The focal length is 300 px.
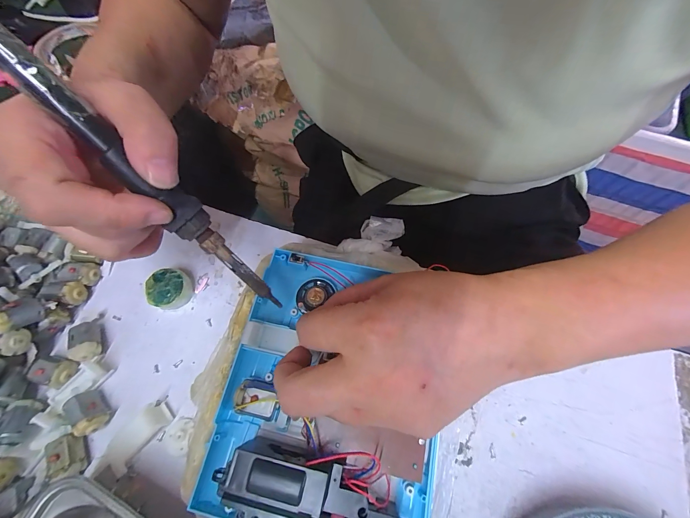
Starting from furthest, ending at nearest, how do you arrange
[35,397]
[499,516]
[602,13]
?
1. [35,397]
2. [499,516]
3. [602,13]

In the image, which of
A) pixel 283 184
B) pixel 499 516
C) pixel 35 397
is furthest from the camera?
pixel 283 184

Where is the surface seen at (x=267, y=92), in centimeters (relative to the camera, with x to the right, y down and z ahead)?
(-19.1, -40.9, 73.3)

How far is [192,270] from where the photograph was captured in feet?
0.868

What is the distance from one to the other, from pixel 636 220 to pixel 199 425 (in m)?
0.710

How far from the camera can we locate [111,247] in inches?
6.19

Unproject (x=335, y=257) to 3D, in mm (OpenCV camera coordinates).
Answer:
(-7, -1, 227)

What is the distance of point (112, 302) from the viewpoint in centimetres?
25.8

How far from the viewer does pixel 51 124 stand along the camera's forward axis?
0.131 meters

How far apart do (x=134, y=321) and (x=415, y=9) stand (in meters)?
0.297

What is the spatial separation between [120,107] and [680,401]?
1.315ft

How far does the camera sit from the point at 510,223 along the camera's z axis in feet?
1.028

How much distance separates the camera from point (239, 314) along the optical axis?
0.207 metres

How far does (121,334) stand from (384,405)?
0.231 m

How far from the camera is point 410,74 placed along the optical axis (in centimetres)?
17.8

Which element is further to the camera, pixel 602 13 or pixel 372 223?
pixel 372 223

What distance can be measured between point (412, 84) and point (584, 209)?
0.294 metres

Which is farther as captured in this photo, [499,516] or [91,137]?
[499,516]

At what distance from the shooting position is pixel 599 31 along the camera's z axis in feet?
0.441

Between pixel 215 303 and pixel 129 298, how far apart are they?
7.7 centimetres

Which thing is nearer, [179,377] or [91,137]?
[91,137]

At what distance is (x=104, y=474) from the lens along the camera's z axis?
0.205 metres

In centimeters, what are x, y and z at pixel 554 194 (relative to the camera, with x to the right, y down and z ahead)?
(21.9, -6.8, 31.2)
